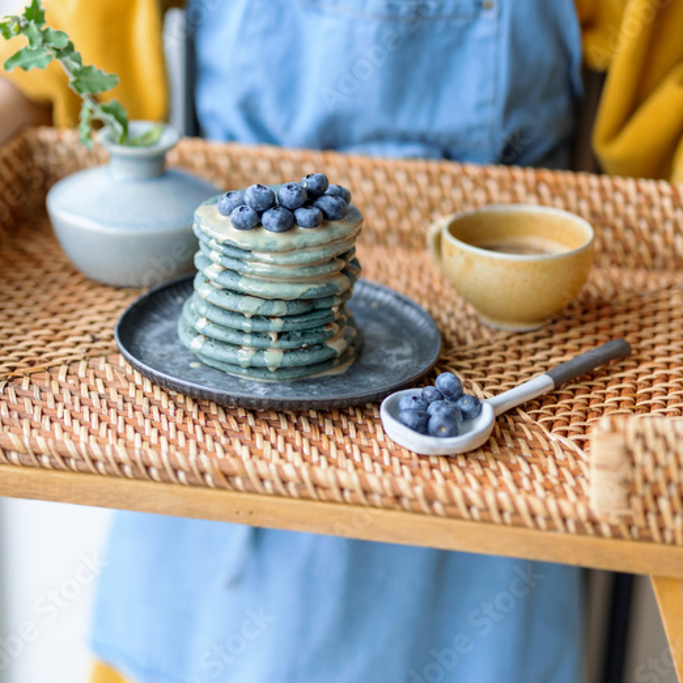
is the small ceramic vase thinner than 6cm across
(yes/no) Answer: no
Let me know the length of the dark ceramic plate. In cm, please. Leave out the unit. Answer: 19.5
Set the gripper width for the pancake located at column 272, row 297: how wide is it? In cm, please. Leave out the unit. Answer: 9.5
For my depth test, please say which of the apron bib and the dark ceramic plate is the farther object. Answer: apron bib
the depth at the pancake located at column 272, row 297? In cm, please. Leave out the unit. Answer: 108.4
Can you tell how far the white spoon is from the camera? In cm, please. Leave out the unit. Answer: 107.6
